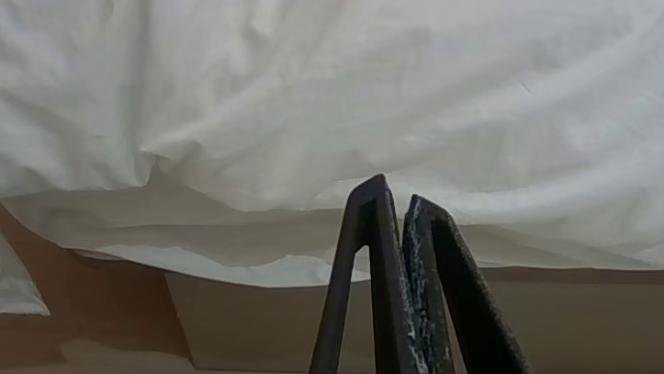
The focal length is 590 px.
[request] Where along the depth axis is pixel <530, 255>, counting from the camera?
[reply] It's about 53.0 cm away.
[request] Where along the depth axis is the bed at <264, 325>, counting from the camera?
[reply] It's about 77.8 cm away.
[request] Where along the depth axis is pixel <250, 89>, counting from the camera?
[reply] It's about 44.6 cm away.
